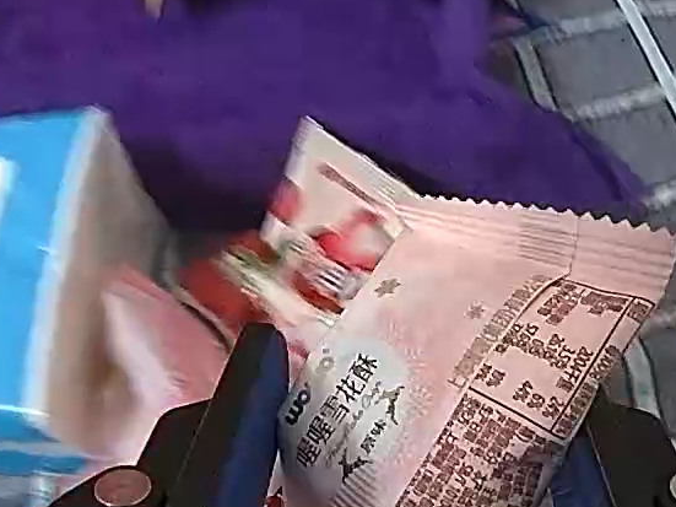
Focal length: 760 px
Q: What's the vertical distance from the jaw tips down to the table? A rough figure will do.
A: 62 millimetres
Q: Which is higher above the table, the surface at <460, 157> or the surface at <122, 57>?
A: the surface at <460, 157>
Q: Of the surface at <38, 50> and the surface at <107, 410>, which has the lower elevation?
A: the surface at <38, 50>
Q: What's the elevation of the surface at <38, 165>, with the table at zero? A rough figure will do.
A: 56 millimetres
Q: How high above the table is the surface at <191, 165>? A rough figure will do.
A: 26 millimetres
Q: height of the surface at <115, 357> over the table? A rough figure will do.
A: 34 millimetres
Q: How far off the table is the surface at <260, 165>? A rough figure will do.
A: 24 millimetres
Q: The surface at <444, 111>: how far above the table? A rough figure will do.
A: 33 millimetres
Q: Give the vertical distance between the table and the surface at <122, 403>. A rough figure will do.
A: 32 millimetres
